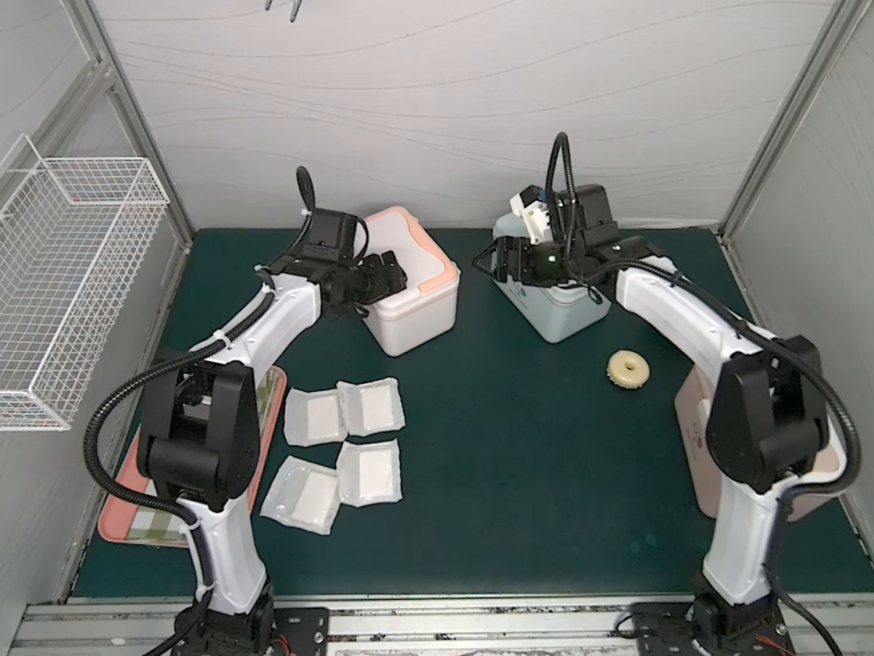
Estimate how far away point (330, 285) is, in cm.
70.4
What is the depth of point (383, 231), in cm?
103.2
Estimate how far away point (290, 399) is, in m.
0.952
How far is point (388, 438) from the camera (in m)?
0.926
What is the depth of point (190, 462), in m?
0.506
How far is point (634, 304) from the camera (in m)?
0.660
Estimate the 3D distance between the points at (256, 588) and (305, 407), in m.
0.342
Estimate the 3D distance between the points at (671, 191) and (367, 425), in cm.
77.8
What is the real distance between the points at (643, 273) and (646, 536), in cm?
43.5
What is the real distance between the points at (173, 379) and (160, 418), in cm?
3.7
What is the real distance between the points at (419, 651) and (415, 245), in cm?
60.4
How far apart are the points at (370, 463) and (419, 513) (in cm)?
11.5
